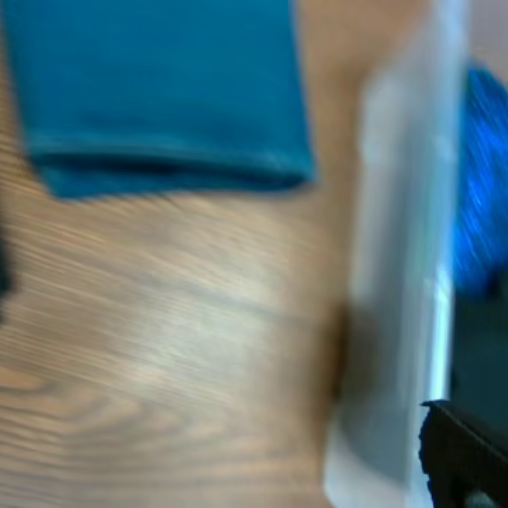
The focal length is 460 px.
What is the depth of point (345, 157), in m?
0.391
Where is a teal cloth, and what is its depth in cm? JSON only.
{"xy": [162, 92], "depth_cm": 30.7}
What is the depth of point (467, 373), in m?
0.306
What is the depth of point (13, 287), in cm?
31.9
